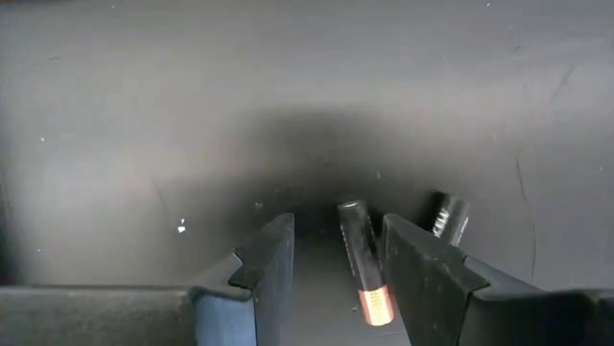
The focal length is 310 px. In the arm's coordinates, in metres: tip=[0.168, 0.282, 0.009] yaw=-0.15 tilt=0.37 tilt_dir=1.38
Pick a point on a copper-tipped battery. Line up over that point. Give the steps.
Copper-tipped battery: pixel (360, 261)
Spot straight below the gripper: (338, 230)
Error right in the picture ≈ 0.007 m
Error up in the picture ≈ -0.010 m
Picture right, in the arm's axes = (cos(yaw), sin(yaw)) = (cos(-0.15), sin(-0.15)) = (0.989, -0.149)
Picture up, in the arm's axes = (-sin(yaw), cos(yaw)) = (0.149, 0.989)
Move = error right × picture right + error up × picture up = 0.007 × (0.989, -0.149) + (-0.010) × (0.149, 0.989) = (0.005, -0.011) m
Target = tip + move = (0.168, 0.282) + (0.005, -0.011) = (0.173, 0.271) m
Distance to move = √(0.005² + (-0.011)²) = 0.012 m
Lined up before moving (within 0.02 m)? 0.012 < 0.02, so yes
